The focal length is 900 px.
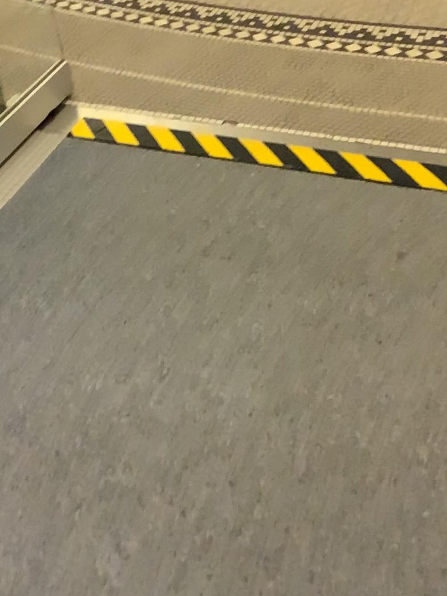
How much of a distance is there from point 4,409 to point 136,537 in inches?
16.3

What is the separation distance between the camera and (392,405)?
1757 millimetres

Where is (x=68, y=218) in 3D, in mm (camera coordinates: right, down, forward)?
(-394, -202, 2276)

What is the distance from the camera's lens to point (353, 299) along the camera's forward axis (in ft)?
6.48

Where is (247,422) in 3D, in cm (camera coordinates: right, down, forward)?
(4, 24, 176)

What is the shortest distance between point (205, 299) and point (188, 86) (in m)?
0.95

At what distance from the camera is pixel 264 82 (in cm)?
269

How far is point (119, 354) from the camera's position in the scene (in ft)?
6.28

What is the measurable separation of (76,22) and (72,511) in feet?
6.56

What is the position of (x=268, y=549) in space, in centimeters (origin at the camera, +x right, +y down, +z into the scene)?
(7, 42, 155)

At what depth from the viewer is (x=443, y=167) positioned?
2.29 m

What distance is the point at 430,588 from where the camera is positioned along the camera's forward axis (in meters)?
1.48

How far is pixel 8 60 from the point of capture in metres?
2.91

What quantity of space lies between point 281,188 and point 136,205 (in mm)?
374

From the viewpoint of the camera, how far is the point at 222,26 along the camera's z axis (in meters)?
2.97

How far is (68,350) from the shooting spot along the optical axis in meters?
1.94
